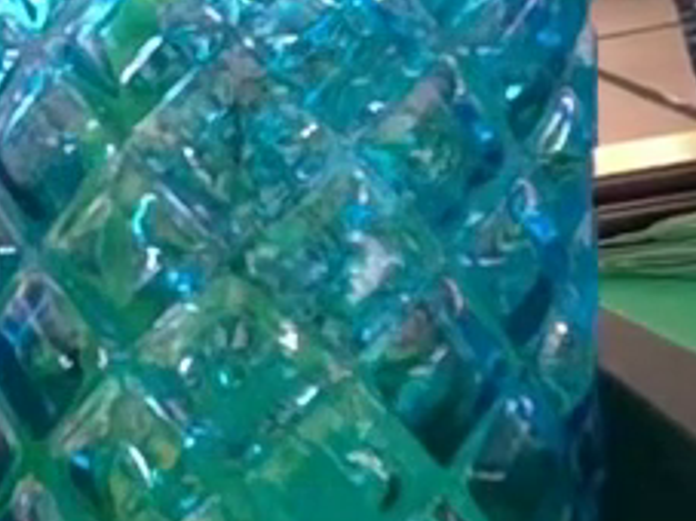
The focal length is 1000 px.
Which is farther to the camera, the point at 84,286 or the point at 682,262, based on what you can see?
the point at 682,262

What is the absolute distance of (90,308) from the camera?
3.08 inches

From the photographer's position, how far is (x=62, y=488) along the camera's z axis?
0.256 ft

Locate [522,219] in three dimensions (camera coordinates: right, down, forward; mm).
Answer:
(13, -4, 86)

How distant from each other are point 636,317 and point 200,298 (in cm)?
45.8

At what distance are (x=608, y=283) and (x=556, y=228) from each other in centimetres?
48.4

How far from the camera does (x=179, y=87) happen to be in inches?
3.13

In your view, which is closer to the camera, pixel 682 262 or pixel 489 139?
pixel 489 139

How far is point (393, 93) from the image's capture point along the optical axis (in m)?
0.082

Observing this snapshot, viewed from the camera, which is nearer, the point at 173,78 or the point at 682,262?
the point at 173,78

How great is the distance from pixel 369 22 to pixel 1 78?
0.100 ft

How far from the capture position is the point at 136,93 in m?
0.079

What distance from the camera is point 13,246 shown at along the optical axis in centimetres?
7.7

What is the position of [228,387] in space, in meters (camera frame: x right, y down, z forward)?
(-0.010, 0.010, 0.081)

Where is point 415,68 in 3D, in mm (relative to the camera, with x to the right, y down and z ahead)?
(5, -15, 82)

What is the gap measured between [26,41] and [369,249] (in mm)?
33

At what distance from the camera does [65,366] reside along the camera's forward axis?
7.8cm

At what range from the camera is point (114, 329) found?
7.9cm

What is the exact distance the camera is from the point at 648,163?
664 millimetres
